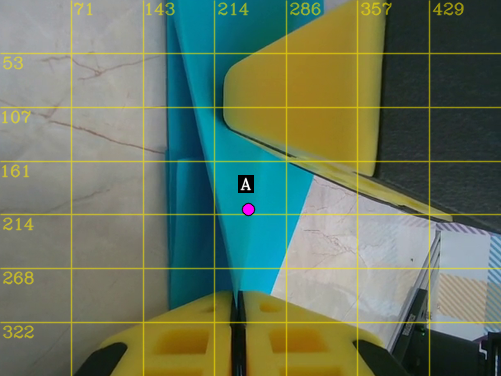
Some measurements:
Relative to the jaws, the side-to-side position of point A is 0.4 centimeters right.
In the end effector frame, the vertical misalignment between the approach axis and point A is 1.9 centimeters up.
